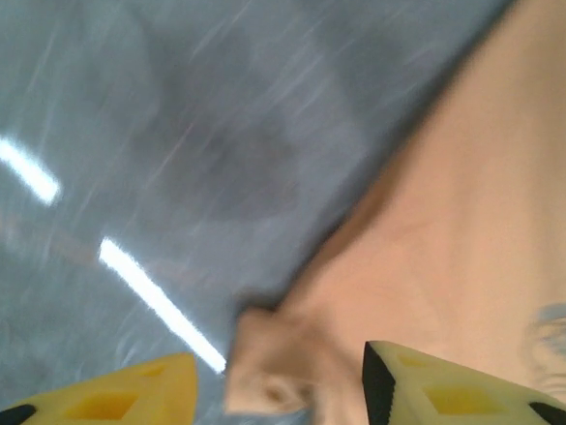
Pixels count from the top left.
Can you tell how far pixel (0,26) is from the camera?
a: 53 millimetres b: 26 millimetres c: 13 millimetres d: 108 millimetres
d

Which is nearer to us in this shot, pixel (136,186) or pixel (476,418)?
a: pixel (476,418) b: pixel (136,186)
a

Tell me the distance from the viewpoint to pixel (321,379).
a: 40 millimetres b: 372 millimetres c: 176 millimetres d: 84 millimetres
c

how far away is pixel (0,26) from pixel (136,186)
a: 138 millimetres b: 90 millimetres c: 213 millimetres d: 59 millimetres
d

